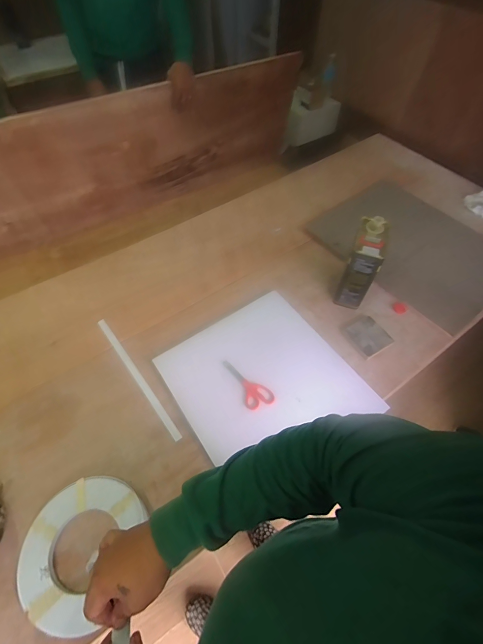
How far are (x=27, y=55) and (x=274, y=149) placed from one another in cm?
151.0

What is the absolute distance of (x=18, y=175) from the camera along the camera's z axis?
1381 millimetres

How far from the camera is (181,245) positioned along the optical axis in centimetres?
121.6

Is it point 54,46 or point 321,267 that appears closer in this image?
point 321,267

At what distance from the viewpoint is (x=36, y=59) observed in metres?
1.779

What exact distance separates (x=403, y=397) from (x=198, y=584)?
3.935ft

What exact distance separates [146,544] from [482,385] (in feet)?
5.159

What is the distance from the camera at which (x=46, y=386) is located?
91.2cm

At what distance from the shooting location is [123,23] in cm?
136.8

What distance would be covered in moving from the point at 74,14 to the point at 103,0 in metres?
0.159

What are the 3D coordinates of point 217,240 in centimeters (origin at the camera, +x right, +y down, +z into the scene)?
(-9.7, -33.3, 126.7)

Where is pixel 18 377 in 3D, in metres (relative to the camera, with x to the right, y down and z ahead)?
(-0.668, 0.167, 0.929)

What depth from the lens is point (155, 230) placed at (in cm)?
195.6

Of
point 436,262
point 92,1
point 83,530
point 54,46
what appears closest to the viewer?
point 83,530

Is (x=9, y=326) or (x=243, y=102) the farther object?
(x=243, y=102)

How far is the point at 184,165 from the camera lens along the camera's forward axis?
1693mm

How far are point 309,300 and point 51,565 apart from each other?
943 millimetres

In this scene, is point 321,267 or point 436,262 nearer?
point 436,262

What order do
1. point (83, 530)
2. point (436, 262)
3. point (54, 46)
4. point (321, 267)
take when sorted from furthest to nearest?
point (54, 46) > point (321, 267) > point (436, 262) > point (83, 530)

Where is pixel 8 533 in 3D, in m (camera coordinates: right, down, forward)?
(-0.525, 0.477, 0.699)

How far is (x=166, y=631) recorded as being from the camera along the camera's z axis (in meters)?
1.006

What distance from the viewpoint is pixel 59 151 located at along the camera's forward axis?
1.423m

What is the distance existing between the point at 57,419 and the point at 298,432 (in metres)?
0.741
